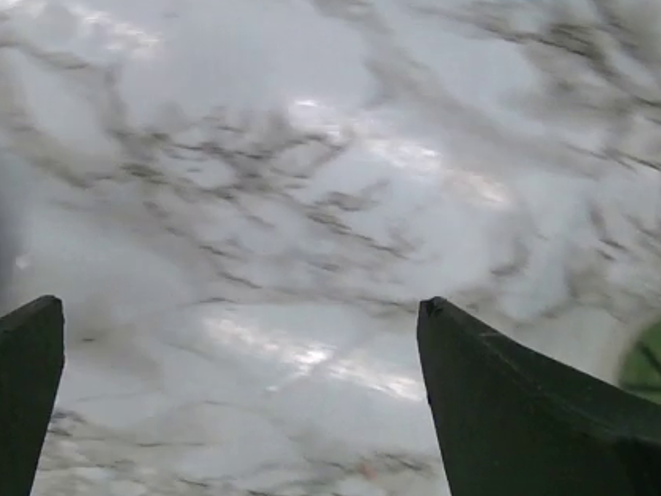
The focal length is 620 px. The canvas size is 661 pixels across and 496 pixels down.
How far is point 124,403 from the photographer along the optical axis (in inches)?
9.87

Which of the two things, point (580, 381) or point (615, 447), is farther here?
point (580, 381)

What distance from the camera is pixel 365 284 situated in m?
0.274

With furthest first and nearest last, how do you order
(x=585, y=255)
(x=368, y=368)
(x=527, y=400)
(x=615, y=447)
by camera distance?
1. (x=585, y=255)
2. (x=368, y=368)
3. (x=527, y=400)
4. (x=615, y=447)

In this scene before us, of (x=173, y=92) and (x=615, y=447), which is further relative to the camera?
(x=173, y=92)

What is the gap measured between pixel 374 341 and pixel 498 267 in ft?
0.219

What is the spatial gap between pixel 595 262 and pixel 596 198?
1.21 inches

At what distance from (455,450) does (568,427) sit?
0.050m

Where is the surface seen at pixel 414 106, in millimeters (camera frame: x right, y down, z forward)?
(35, -59, 263)

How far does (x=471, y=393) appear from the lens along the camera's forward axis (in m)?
0.115

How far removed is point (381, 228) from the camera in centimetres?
27.0

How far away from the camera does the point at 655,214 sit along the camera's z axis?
31.4cm

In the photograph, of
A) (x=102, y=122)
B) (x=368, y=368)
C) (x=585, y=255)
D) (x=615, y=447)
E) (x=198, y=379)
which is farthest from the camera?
(x=585, y=255)

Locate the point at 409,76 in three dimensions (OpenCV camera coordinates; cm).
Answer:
(3.2, -7.1, 26.0)

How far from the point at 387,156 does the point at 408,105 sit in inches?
0.89

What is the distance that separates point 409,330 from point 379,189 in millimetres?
67

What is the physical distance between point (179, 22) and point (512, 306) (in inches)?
7.65

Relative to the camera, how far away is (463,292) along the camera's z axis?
0.290 meters

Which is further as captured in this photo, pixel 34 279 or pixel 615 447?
pixel 34 279

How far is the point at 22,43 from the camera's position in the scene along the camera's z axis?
0.689 ft

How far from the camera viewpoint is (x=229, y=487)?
0.274m

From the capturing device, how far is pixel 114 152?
22.8 centimetres

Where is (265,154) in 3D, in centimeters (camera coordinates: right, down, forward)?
(-2.6, -3.7, 24.7)
